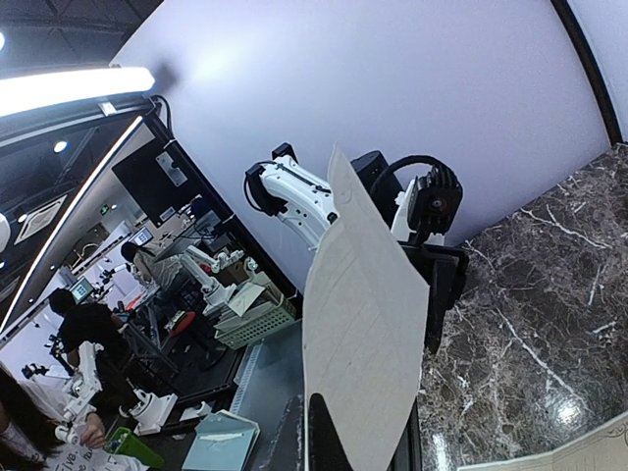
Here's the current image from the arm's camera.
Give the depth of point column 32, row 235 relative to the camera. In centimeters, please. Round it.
I'd say 406 centimeters.

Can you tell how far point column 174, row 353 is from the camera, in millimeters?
It's about 3585 millimeters away.

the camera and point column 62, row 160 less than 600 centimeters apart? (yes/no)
yes

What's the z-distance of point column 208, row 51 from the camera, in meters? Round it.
Maybe 0.70 meters.

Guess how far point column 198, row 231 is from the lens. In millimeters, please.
Depth: 1076 millimeters.

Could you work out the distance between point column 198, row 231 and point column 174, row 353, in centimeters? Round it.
310 centimeters

